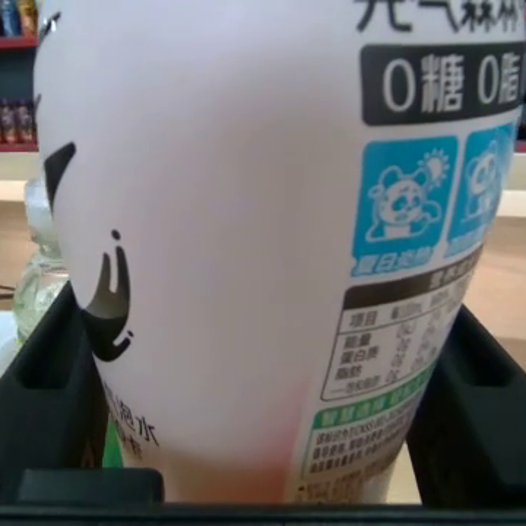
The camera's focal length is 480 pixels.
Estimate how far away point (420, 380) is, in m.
0.08
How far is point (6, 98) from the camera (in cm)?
193.0
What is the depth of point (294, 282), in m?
0.06
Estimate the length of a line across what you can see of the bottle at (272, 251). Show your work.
Real size ≈ 6.1 cm
Edge pixels: (63, 251), (481, 251)
Size in the image = 481 - 63 = 418 px
